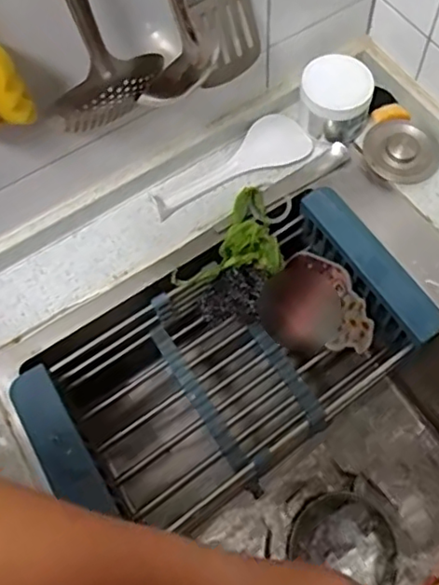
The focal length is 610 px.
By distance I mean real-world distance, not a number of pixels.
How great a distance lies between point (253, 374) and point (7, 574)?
1.146ft

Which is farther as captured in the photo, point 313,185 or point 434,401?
point 434,401

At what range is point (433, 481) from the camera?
0.732 metres

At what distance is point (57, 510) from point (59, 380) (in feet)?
0.916

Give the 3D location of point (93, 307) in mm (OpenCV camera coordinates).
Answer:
(-123, 10, 631)

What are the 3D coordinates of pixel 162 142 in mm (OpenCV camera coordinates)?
(-60, -161, 632)

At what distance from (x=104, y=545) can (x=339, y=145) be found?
0.453 metres

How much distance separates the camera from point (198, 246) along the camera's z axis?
0.653 m

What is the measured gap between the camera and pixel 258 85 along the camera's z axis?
2.136ft

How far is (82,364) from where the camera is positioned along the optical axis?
0.655 meters

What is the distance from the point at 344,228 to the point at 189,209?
16.8cm

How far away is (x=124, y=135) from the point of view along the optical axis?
59.6 centimetres

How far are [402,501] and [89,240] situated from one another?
45.5cm

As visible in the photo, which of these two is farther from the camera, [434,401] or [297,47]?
[434,401]

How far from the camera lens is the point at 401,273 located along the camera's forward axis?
62.0 centimetres

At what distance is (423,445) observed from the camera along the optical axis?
0.743m

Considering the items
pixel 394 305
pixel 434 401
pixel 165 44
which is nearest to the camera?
pixel 165 44

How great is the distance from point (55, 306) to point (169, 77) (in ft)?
0.909

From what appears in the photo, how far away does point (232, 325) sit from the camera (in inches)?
27.13

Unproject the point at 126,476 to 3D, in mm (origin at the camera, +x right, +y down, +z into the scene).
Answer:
(-87, 170, 645)

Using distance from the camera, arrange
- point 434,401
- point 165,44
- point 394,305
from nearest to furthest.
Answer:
point 165,44, point 394,305, point 434,401

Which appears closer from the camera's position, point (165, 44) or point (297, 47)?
point (165, 44)

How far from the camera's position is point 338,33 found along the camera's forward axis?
2.144 feet
